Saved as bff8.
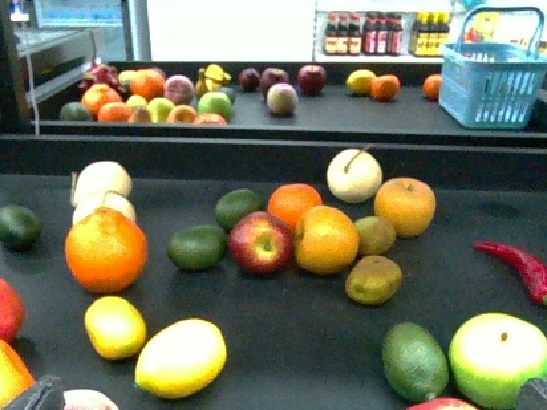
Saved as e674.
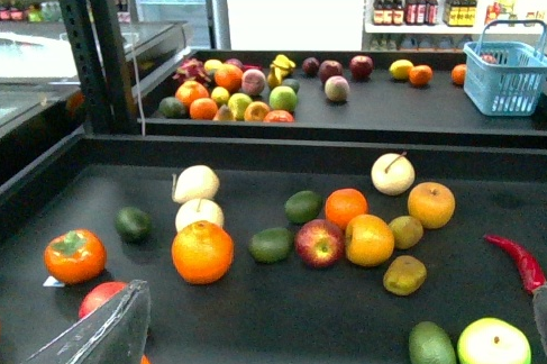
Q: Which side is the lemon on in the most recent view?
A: right
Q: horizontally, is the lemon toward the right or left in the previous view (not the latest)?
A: left
